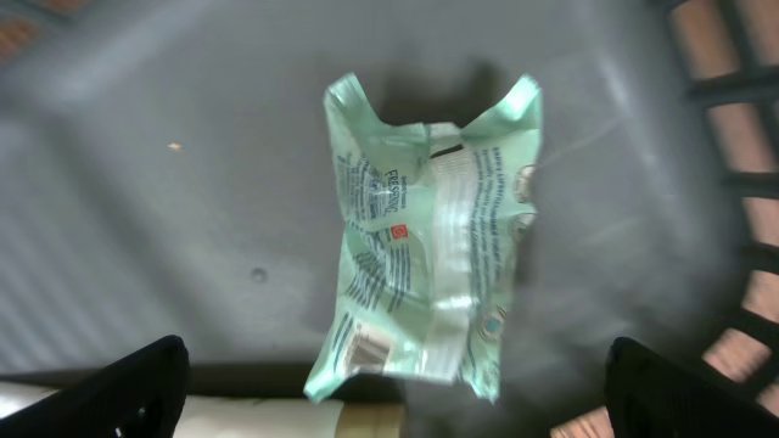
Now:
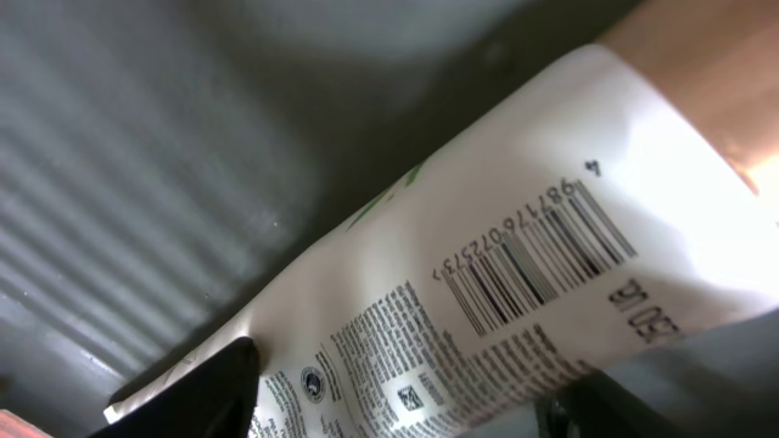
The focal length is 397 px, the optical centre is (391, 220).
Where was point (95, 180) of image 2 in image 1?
[34, 299]
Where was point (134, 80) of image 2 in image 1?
[74, 252]
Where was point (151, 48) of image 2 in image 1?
[88, 240]
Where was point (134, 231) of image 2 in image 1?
[49, 331]
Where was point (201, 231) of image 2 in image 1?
[92, 336]
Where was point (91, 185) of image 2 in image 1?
[31, 301]
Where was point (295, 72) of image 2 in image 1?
[160, 263]
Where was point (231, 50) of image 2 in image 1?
[130, 248]
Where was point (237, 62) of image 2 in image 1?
[132, 254]
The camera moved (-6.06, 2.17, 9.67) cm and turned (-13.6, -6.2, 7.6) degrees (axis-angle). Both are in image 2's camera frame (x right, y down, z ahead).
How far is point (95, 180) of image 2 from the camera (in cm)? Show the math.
In image 1: (34, 299)
Lens distortion: small
Corrected for the turn = (34, 299) rotated by (13.6, 6.2, -7.6) degrees = (120, 240)
Shift in y = 240 - 180 = 60 px
Pixels from centre = 240 - 220 = 20 px
Depth = (focal length * move down - pixels from centre * move ahead) / shift = (397 * 2.17 - 20 * 9.67) / 60 = (861.49 - 193.4) / 60 = 668.09 / 60 = 11.1 cm
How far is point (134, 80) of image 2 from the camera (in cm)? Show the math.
In image 1: (74, 252)
Lens distortion: small
Corrected for the turn = (74, 252) rotated by (13.6, 6.2, -7.6) degrees = (140, 195)
Shift in y = 195 - 80 = 115 px
Pixels from centre = 195 - 220 = -25 px
Depth = (focal length * move down - pixels from centre * move ahead) / shift = (397 * 2.17 - (-25) * 9.67) / 115 = (861.49 - (-241.75)) / 115 = 1103.24 / 115 = 9.6 cm
